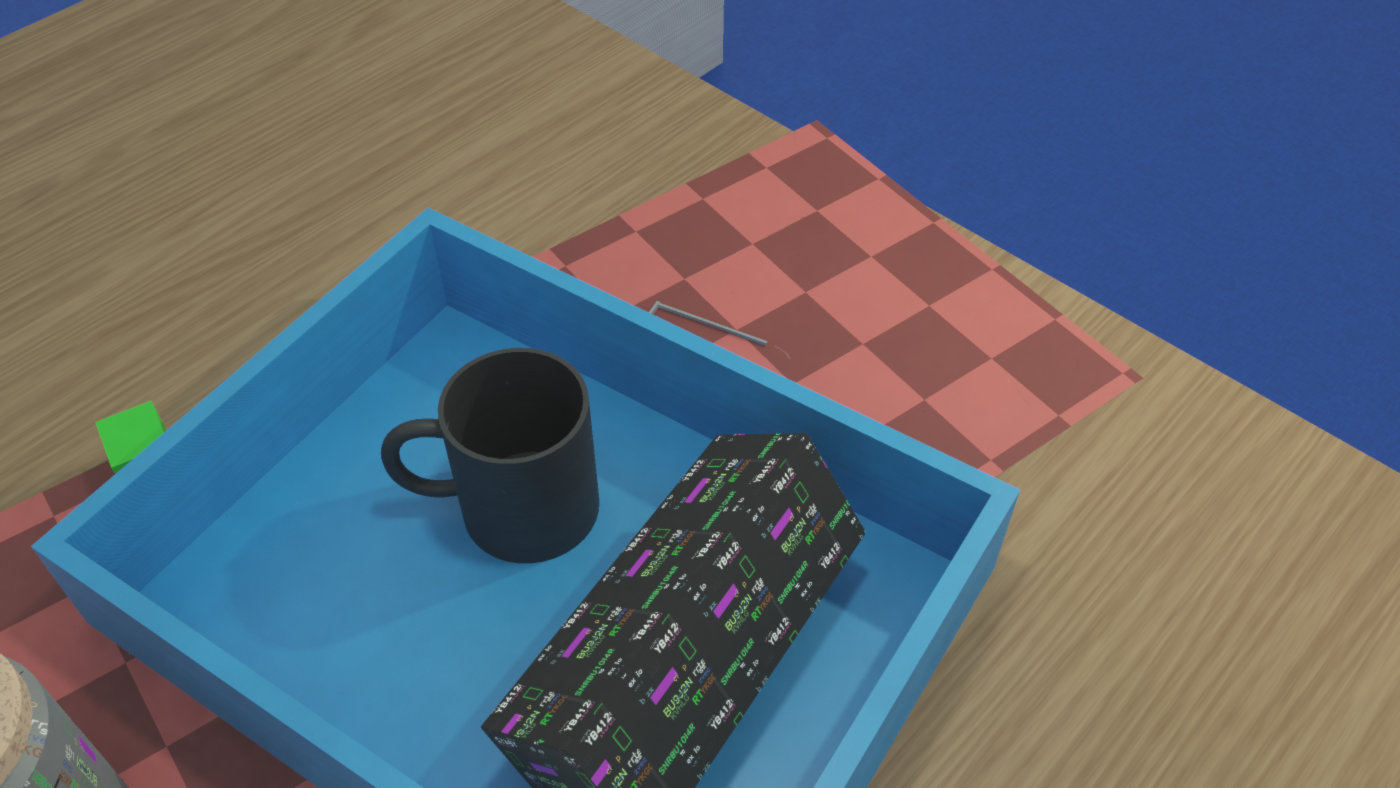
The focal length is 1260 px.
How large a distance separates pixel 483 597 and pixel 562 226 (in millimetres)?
304

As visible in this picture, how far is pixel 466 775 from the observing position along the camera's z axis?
62.8cm

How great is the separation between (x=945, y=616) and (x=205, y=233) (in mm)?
585

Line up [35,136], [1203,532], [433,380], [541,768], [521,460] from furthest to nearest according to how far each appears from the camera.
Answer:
[35,136]
[433,380]
[1203,532]
[521,460]
[541,768]

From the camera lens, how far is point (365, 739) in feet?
2.101

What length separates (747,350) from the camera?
0.815 m

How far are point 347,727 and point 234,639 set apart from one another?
0.282 ft

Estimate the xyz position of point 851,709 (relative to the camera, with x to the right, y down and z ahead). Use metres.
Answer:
(0.078, 0.163, 0.651)

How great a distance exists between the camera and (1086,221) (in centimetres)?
216.0

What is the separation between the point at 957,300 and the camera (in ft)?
2.770

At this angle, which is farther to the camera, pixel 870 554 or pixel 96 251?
pixel 96 251

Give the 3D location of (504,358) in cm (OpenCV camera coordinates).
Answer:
(-10.6, -1.9, 68.8)

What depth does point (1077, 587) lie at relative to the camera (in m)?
0.702

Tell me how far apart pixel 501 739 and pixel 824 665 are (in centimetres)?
18.1

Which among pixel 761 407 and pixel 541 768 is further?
pixel 761 407

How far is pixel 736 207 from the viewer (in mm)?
904

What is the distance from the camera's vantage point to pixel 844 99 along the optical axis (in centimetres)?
237.8
